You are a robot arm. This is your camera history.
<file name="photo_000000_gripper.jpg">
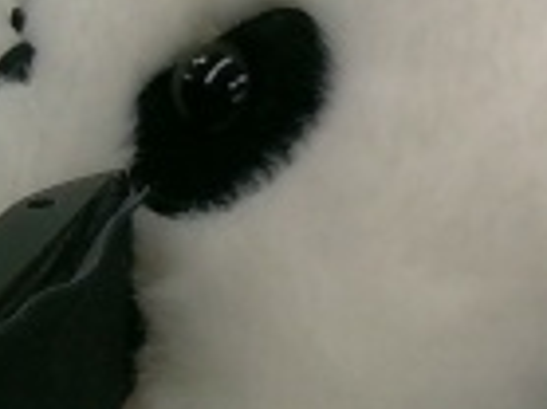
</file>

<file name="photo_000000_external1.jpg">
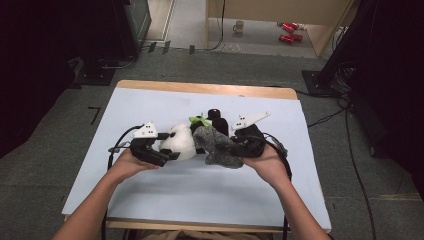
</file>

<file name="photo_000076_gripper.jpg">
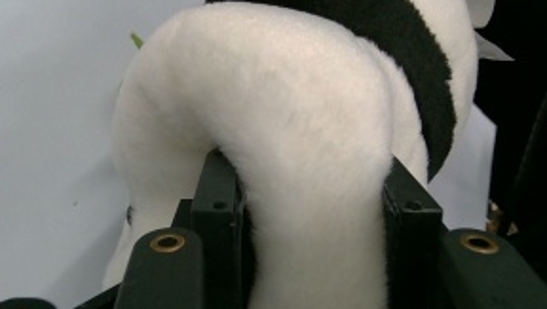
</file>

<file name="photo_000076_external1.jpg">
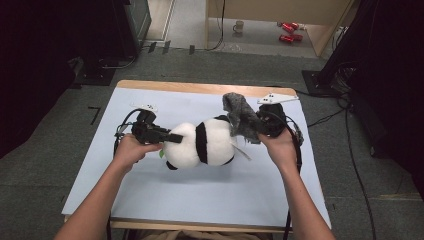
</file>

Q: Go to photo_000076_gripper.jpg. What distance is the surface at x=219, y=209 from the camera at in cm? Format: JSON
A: {"estimate_cm": 7.6}
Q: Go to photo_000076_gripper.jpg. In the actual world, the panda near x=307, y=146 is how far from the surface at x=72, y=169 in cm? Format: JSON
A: {"estimate_cm": 15.8}
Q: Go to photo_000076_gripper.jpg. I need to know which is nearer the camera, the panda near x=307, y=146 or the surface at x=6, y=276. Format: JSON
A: {"estimate": "panda near x=307, y=146"}
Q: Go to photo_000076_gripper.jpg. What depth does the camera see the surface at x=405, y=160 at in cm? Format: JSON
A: {"estimate_cm": 11.3}
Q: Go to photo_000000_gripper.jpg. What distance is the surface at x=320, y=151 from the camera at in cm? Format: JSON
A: {"estimate_cm": 11.0}
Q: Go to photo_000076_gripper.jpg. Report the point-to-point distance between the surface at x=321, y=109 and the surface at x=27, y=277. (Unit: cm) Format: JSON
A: {"estimate_cm": 15.1}
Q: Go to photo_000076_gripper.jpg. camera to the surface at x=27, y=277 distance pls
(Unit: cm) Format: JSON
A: {"estimate_cm": 16.6}
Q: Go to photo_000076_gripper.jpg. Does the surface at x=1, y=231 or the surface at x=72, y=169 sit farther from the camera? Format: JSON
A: {"estimate": "surface at x=72, y=169"}
